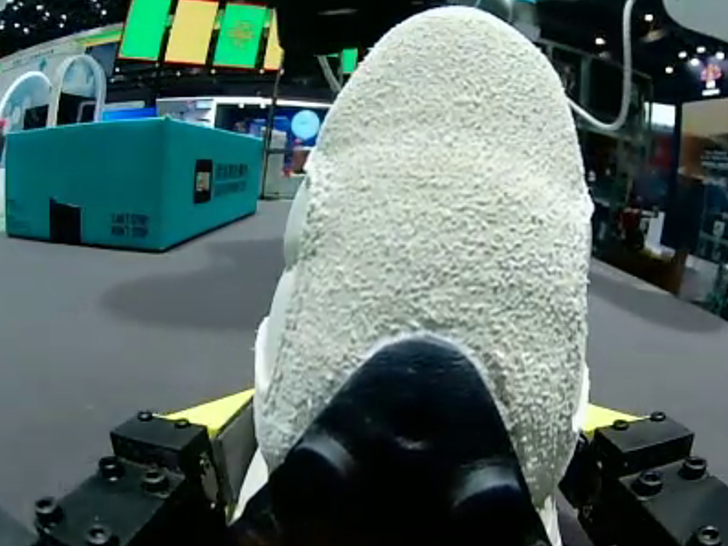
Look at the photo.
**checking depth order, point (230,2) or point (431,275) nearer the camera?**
Point (431,275).

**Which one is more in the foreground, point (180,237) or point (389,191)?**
Point (389,191).

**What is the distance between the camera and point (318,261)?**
0.070 m.

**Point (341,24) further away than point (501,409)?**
Yes.

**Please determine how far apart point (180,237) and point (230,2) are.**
6.368 m.

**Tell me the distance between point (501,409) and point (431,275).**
0.025 m.

